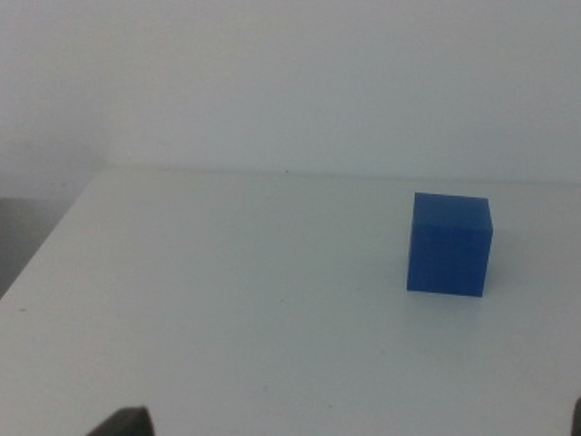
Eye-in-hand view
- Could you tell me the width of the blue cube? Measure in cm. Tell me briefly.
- Close to 5 centimetres.
